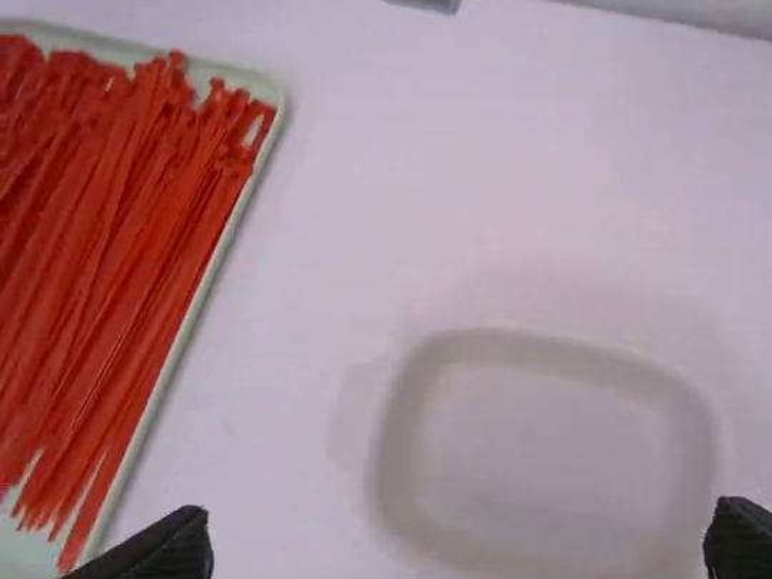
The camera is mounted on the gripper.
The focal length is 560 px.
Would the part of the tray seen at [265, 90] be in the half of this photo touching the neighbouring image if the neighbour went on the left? yes
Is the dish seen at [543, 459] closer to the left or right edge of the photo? right
